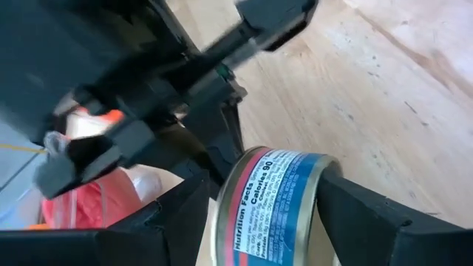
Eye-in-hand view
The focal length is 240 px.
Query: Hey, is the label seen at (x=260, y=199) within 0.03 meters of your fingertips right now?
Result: yes
